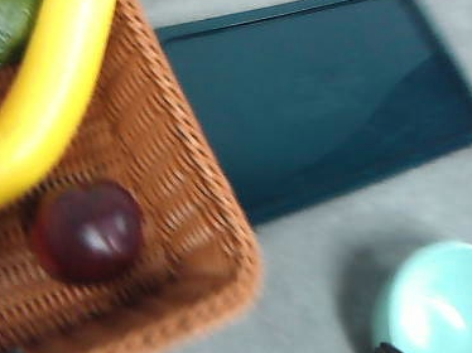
Where would you grab the teal bowl at column 471, row 325, its right or left side, to pull it in toward the middle of the image? left
If the robot grabbed at the view's centre and missed the yellow banana at column 18, row 125, which way should the next attempt move, left or right? left
